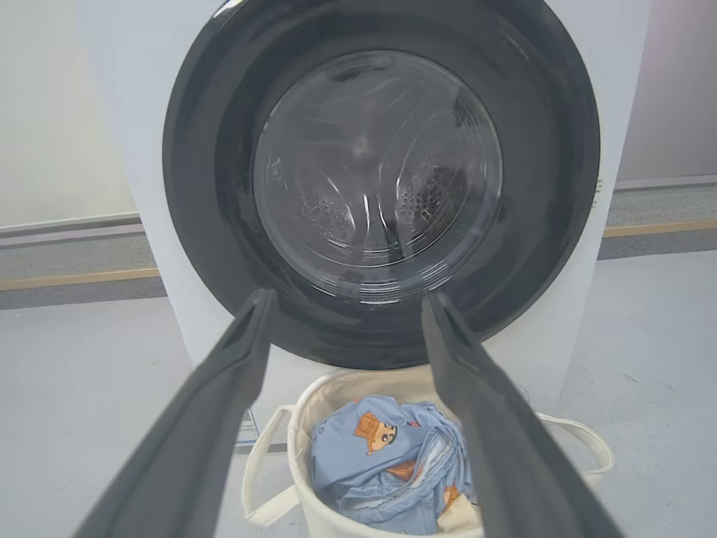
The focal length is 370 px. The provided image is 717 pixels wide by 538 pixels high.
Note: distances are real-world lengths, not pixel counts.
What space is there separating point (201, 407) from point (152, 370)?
960 millimetres

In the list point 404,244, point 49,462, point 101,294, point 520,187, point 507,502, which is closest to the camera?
point 507,502

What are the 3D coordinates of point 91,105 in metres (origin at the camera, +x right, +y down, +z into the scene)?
(-0.815, -0.498, 1.089)

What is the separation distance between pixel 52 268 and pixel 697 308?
6.300ft

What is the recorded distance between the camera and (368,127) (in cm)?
43.3

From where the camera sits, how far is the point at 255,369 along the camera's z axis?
9.0 cm

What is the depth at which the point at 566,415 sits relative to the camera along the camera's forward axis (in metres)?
0.696

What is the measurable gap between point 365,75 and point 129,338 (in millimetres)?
969

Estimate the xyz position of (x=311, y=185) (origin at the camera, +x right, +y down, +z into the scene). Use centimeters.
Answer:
(-6.1, -10.5, 46.7)

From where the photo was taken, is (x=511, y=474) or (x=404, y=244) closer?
(x=511, y=474)

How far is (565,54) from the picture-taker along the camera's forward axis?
1.111 feet

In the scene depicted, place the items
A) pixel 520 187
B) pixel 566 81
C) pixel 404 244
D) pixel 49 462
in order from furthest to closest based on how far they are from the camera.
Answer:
pixel 49 462 > pixel 404 244 > pixel 520 187 > pixel 566 81

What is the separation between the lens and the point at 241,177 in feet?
1.419

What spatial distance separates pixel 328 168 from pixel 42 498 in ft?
2.405

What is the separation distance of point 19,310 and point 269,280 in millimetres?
1213

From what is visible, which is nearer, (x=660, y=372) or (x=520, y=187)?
(x=520, y=187)

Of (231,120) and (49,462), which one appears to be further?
(49,462)

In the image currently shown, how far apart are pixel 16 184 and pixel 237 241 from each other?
1296mm

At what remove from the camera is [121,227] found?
1247 millimetres

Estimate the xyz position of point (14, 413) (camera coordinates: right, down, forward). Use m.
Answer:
(-0.749, 0.315, 0.779)

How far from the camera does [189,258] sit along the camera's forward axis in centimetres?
45.0

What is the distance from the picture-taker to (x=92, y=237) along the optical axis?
124.6 cm

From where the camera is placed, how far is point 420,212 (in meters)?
0.489
